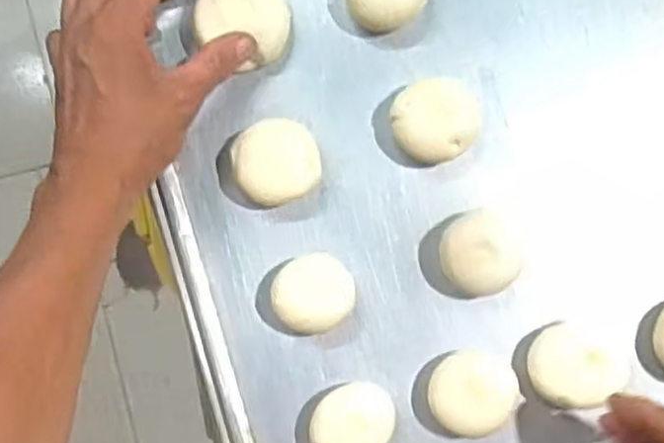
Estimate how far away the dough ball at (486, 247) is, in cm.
42.9
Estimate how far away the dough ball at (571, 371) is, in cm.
42.5
